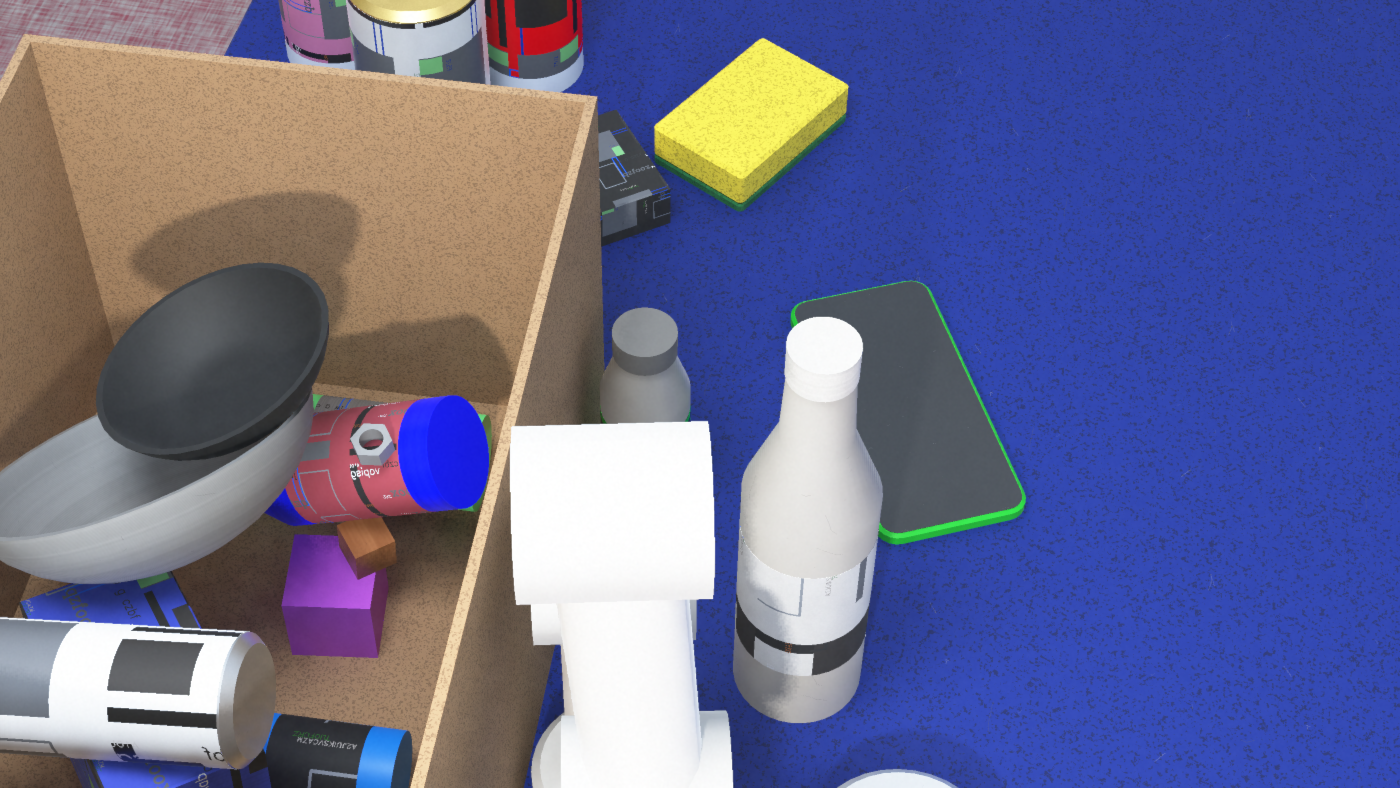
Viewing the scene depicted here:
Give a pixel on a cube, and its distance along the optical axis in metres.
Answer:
[331,602], 1.046 metres

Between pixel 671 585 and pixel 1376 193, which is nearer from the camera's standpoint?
pixel 671 585

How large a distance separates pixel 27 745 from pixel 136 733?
49mm

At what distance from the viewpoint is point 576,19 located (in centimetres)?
130.3

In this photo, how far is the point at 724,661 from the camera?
1080 mm

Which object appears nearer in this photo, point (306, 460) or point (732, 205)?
point (306, 460)

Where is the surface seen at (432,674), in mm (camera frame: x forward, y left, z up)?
(1069, 125, -131)

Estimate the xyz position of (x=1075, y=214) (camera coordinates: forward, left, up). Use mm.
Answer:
(1272, -208, 99)

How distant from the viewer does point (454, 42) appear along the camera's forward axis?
1228 mm

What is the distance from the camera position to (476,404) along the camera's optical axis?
46.23 inches

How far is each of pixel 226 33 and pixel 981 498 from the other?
1383mm

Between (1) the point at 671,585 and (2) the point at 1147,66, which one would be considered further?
(2) the point at 1147,66

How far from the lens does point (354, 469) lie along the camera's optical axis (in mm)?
1010

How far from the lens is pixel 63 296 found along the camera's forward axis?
1101mm

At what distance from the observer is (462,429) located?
102.1 cm

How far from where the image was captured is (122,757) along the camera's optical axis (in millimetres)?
887

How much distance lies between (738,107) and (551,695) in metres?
0.380

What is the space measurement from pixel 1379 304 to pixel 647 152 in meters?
0.410

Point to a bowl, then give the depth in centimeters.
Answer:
(215, 363), 99.4 centimeters
